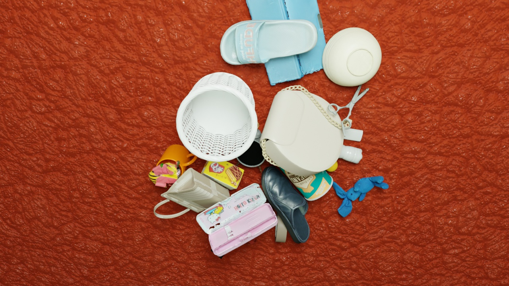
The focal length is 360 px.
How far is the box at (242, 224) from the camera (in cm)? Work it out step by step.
Opposite edges: (209, 242), (271, 207)
Actual span ≈ 19.8 cm
Span in pixels = √((271 - 209)² + (242 - 207)²) = 71 px
Distance = focal length × actual span / span in pixels = 360 × 19.8 / 71 = 100.4 cm
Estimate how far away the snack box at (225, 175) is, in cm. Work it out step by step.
Opposite edges: (205, 164), (240, 181)
Actual span ≈ 11.5 cm
Span in pixels = √((240 - 205)² + (181 - 164)²) = 39 px
Distance = focal length × actual span / span in pixels = 360 × 11.5 / 39 = 106.2 cm
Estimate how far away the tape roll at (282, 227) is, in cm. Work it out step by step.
Opposite edges: (279, 215), (278, 242)
Actual span ≈ 8.2 cm
Span in pixels = √((279 - 278)² + (242 - 215)²) = 27 px
Distance = focal length × actual span / span in pixels = 360 × 8.2 / 27 = 109.3 cm
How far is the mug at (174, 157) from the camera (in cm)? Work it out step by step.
Opposite edges: (156, 164), (197, 157)
Actual span ≈ 12.0 cm
Span in pixels = √((197 - 156)² + (164 - 157)²) = 42 px
Distance = focal length × actual span / span in pixels = 360 × 12.0 / 42 = 102.9 cm
